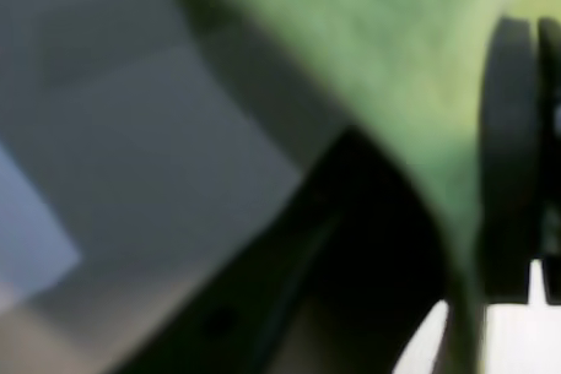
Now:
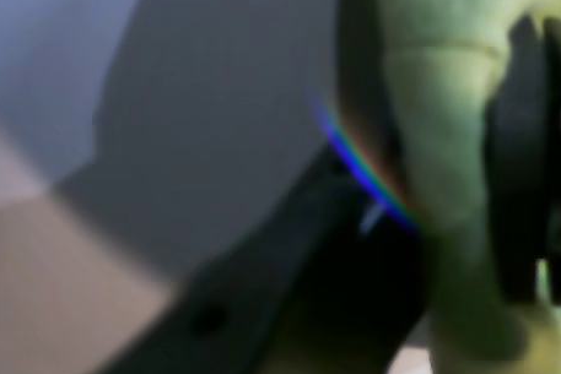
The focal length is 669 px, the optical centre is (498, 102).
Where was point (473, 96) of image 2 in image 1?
moved
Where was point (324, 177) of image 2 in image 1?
on the gripper
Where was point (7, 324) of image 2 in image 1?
out of view
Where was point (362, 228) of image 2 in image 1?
on the gripper
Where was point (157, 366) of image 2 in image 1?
on the gripper
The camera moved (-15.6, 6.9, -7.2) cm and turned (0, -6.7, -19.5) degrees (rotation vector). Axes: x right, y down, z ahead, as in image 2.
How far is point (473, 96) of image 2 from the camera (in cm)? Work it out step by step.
Match in image 1: it moved, so can't triangulate
Depth by eye ~ 9.7 cm
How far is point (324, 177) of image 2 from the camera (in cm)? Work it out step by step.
Match in image 1: it moves with the camera, so can't triangulate
Depth by eye ~ 8.7 cm
